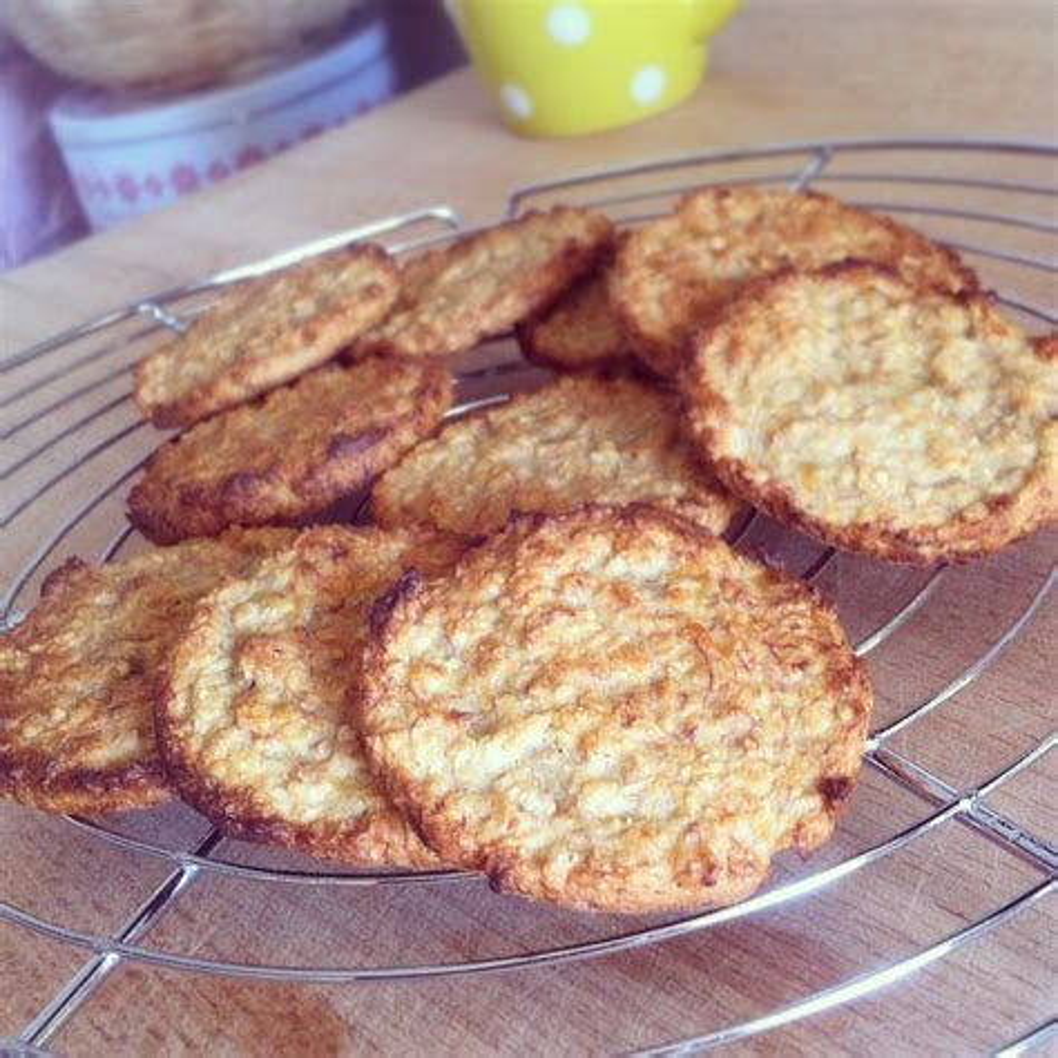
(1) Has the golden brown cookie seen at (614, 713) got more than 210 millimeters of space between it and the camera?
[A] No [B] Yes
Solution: B
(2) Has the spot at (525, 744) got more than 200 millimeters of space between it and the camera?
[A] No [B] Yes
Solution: B
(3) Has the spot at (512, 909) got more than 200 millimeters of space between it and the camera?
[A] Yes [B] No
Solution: A
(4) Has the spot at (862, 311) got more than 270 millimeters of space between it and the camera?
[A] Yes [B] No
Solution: A
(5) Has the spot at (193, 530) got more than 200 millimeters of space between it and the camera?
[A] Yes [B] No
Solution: A
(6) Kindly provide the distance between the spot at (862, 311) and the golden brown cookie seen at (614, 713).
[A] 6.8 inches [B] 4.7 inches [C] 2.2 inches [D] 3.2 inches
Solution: B
